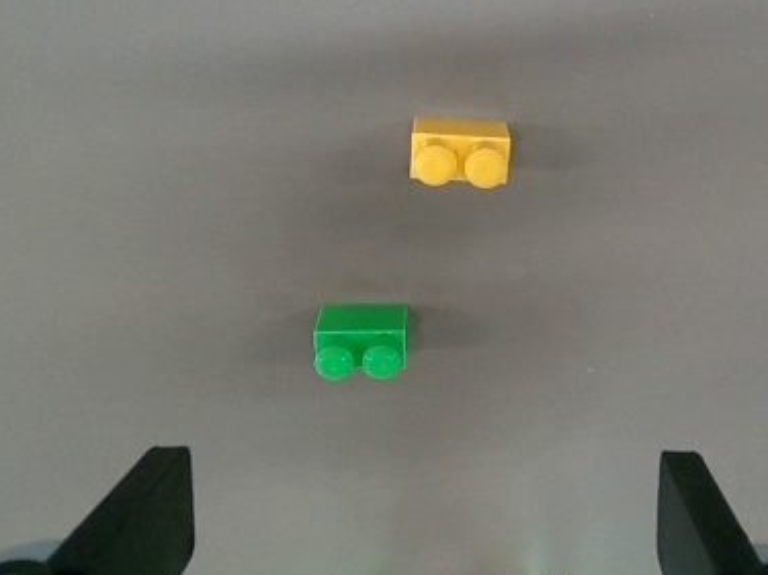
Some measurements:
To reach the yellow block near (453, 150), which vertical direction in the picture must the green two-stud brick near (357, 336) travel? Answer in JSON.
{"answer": "up"}

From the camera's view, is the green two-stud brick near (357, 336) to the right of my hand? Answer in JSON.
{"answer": false}

